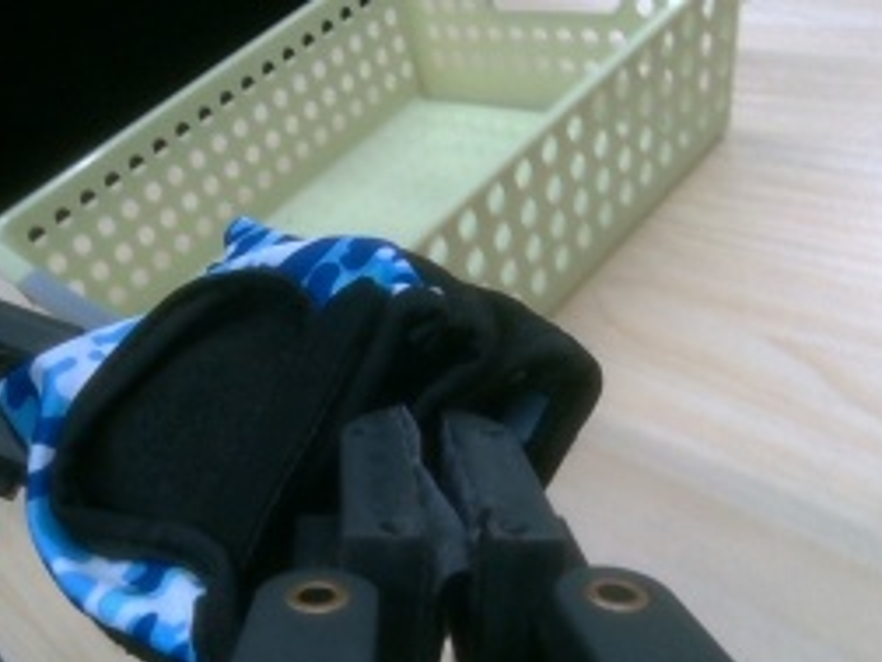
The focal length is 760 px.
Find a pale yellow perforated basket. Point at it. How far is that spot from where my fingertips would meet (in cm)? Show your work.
Where the fingertips would meet: at (408, 464), depth: about 11.2 cm
Pale yellow perforated basket: at (470, 131), depth: about 42.8 cm
Forward = object depth - fingertip depth = 42.8 - 11.2 = 31.6 cm
Right of the fingertips: about 6.0 cm
Down from the fingertips: about -16.9 cm
Total distance = sqrt(forward^2 + right^2 + down^2) = sqrt(31.6^2 + 6.0^2 + (-16.9)^2) = 36.3 cm
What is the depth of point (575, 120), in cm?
26.3
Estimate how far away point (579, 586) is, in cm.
6.9
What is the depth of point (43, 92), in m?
1.032
